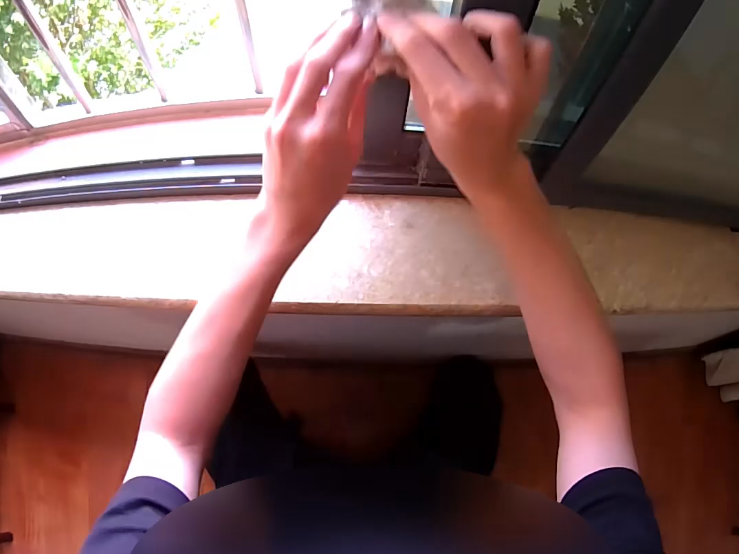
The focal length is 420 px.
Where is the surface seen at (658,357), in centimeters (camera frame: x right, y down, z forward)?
(76.8, 20.8, 90.7)

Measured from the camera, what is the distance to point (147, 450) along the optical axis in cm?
31.2

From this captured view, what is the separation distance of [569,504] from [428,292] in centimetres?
24.5

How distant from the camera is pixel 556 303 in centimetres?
33.4

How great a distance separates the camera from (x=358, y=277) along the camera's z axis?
42.6 cm

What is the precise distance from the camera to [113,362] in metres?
0.962

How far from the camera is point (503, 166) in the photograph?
0.299 meters

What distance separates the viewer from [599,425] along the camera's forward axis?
1.011ft

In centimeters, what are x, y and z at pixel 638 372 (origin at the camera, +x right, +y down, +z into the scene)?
(70.0, 24.1, 90.6)

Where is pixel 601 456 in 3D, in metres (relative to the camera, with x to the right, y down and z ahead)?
(0.197, 0.147, 0.289)

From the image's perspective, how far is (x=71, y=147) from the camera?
490 millimetres

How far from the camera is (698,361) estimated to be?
0.877 m

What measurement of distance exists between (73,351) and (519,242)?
110.7cm

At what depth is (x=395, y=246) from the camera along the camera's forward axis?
0.442 meters
